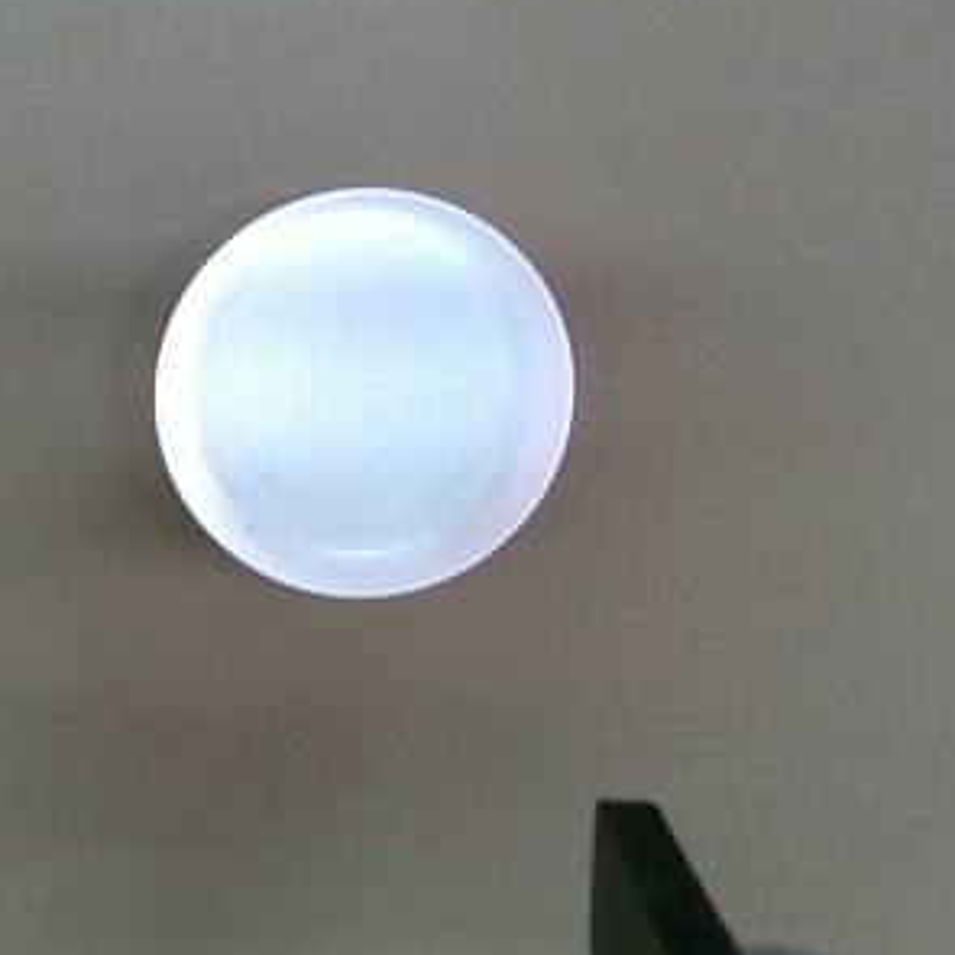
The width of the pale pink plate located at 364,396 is 19 cm.
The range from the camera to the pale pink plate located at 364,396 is 57 cm.
